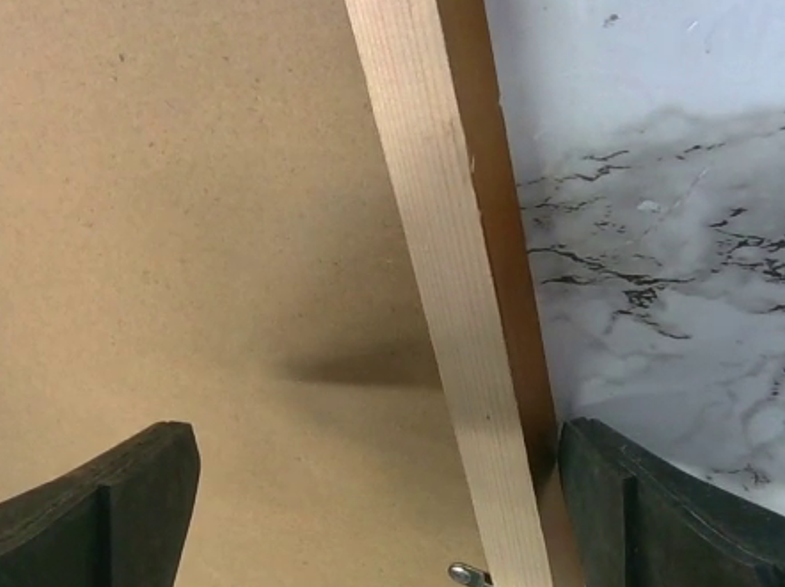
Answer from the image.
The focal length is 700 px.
How far does the arm still need to advance before the fingertips are even with the brown board at (114, 211)? -> 5.4 cm.
Horizontal alignment with the brown board at (114, 211) requires moving which way, left or right? -> Left.
